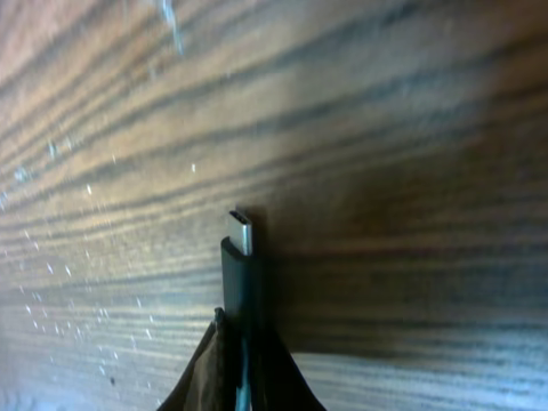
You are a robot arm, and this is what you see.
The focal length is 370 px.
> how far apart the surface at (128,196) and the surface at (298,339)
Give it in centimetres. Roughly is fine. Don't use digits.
Six centimetres
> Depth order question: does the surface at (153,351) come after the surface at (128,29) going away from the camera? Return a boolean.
True
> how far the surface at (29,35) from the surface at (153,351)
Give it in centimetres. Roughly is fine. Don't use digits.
Ten centimetres
